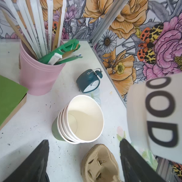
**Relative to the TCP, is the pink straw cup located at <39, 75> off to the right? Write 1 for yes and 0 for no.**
0

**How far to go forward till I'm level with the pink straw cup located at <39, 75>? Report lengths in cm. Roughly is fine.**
17

